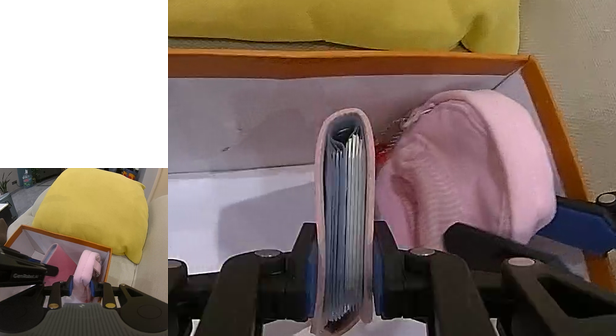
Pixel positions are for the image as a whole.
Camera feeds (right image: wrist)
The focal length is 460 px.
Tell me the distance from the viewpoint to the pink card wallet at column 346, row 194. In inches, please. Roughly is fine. around 5 in
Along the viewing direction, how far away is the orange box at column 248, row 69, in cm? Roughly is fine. around 15 cm
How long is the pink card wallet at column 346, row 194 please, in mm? around 70 mm
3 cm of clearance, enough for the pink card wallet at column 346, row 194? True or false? true
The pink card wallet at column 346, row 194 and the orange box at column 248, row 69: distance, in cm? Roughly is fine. around 5 cm
